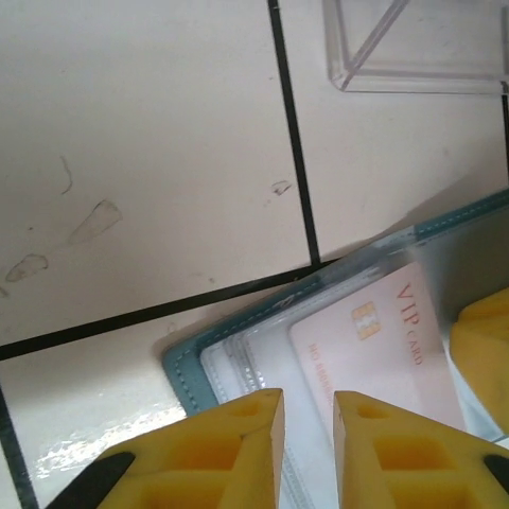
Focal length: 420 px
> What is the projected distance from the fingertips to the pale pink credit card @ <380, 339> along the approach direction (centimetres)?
4.9
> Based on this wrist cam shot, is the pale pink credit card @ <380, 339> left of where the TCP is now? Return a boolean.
False
